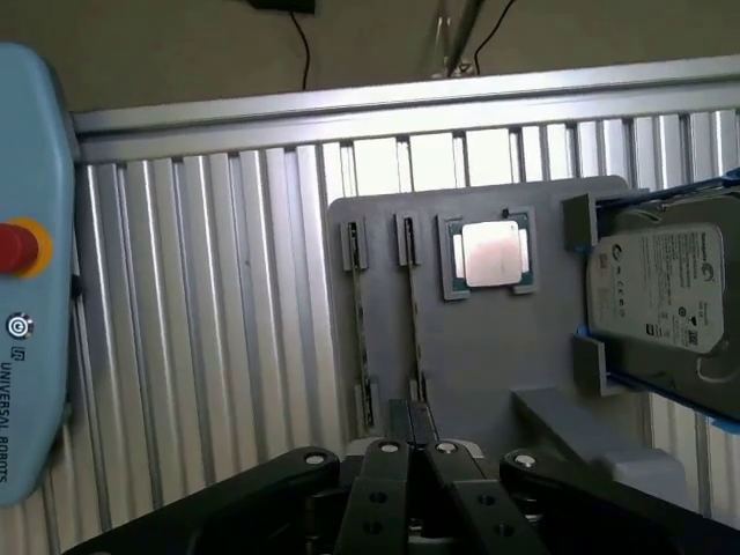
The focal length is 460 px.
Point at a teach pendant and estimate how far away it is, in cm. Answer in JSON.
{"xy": [29, 289], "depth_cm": 28.3}
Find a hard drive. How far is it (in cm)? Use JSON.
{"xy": [664, 294], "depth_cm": 23.1}
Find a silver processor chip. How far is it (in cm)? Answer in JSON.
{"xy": [490, 253], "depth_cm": 30.2}
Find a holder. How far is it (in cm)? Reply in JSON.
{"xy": [486, 359], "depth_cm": 31.8}
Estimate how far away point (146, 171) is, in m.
0.324
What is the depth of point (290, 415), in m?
0.330
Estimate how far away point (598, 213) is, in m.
0.288
